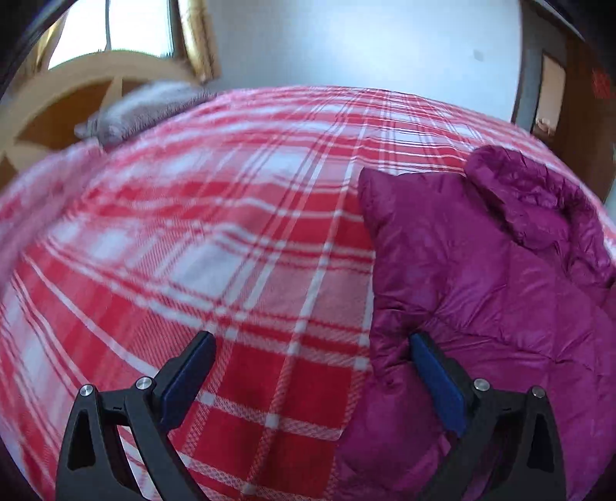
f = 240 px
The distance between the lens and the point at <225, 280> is 6 inches.
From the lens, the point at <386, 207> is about 6 inches away.
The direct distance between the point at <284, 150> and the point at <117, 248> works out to 9 inches.
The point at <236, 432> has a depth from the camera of 4 inches.
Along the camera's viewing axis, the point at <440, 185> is 7 inches out.
